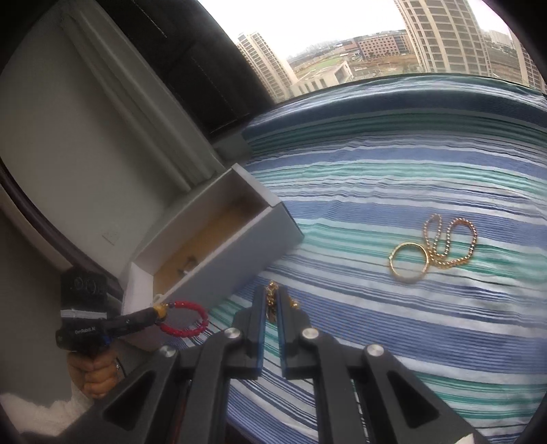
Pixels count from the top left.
Input: Find which of the spot at pixel x=267, y=252 and the spot at pixel x=312, y=371 lies farther from the camera.
Output: The spot at pixel x=267, y=252
Input: Please tell me the depth of the spot at pixel x=259, y=347 as seen from the camera.
Output: 77 mm
Input: How far would I have to move to get from the spot at pixel x=283, y=227 to the spot at pixel x=259, y=347 in a straight line?
Output: 304 mm
Input: The spot at pixel x=283, y=227 is further than the spot at pixel x=273, y=300 by how much?
Output: 257 mm
Input: Range to the spot at pixel x=417, y=137?
Output: 410 mm
Input: How far away does the spot at pixel x=238, y=84 sit from the point where this was shot?
Output: 709 mm
Input: Tell me the distance between the spot at pixel x=417, y=137 and the spot at pixel x=238, y=84.
Output: 710 mm
